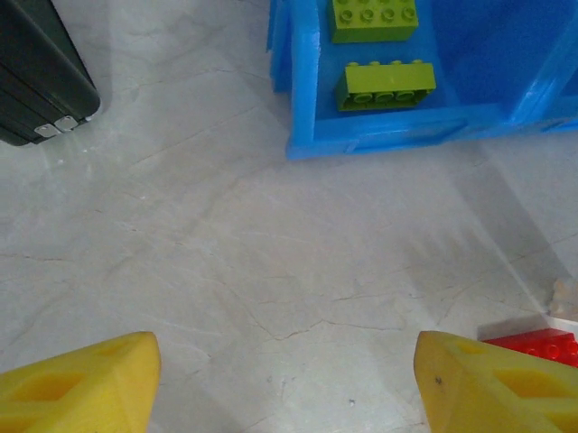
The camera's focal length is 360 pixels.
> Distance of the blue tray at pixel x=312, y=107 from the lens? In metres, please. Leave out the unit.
0.189
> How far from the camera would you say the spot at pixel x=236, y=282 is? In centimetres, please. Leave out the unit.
24.9
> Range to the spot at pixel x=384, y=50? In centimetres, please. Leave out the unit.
28.1
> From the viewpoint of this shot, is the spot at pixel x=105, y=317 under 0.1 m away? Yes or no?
No
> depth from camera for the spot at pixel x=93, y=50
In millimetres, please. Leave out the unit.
258
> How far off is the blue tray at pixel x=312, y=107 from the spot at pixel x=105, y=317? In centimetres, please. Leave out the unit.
19.1
